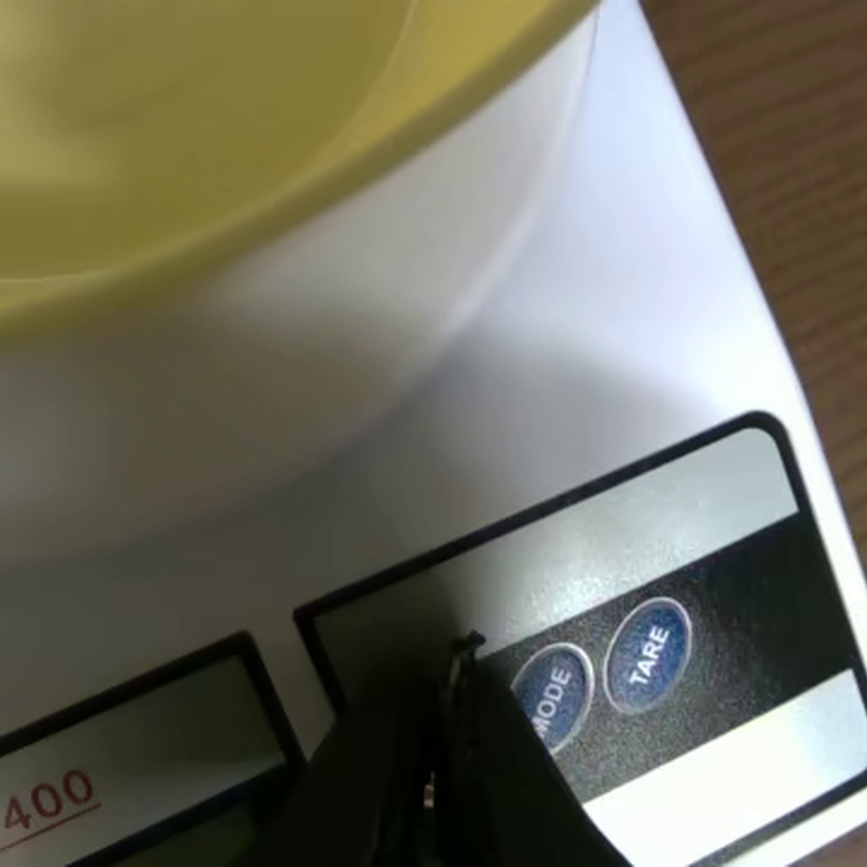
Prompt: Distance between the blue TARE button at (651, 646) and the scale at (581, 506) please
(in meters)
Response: They're about 0.021 m apart.

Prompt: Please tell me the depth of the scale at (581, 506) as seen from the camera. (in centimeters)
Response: Maybe 9.9 cm.

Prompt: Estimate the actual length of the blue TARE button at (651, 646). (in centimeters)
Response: About 1.5 cm, I think.

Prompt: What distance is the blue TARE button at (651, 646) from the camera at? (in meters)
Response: Maybe 0.101 m.

